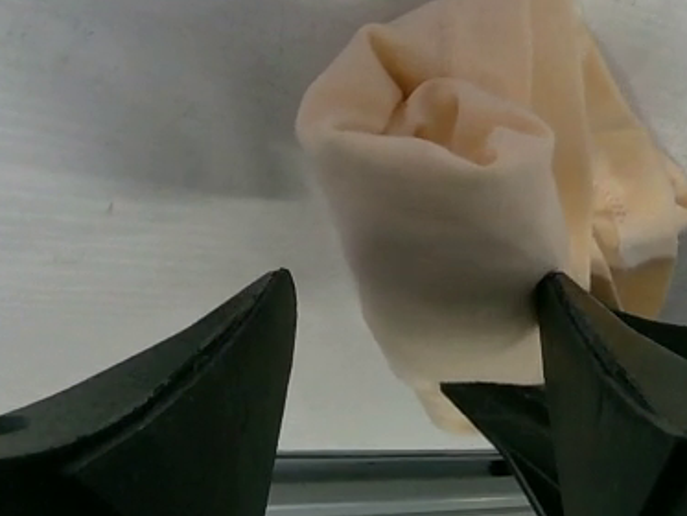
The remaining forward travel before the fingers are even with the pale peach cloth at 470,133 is 1.4 cm.
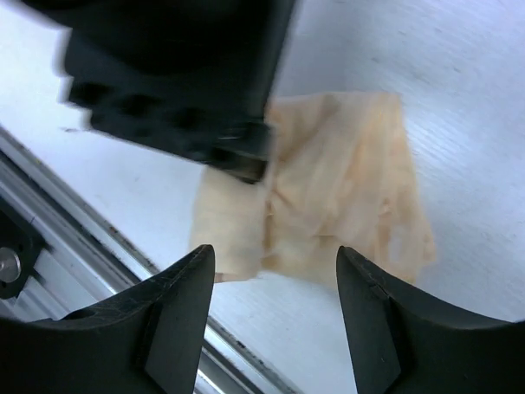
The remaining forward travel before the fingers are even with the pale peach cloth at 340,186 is 4.8 cm.
